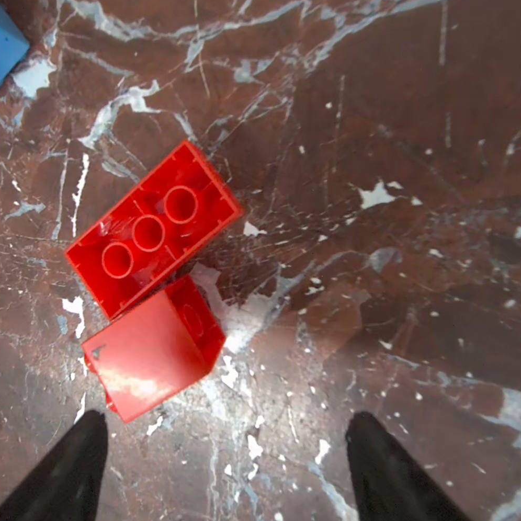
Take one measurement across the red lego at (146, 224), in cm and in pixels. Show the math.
Actual size ~ 3.2 cm
Endpoints: (123, 197), (180, 264)
Size in the image = sqrt((180 - 123)**2 + (264 - 197)**2) = 88 px
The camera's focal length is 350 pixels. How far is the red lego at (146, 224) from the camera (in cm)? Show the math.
Distance from the camera = focal length * actual size / size in the image = 350 * 3.2 / 88 = 12.7 cm
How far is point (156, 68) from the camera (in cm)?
15.1
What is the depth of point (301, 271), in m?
0.14
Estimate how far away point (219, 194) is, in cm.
12.8
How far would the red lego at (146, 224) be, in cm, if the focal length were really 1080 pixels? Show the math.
Distance from the camera = focal length * actual size / size in the image = 1080 * 3.2 / 88 = 39.3 cm
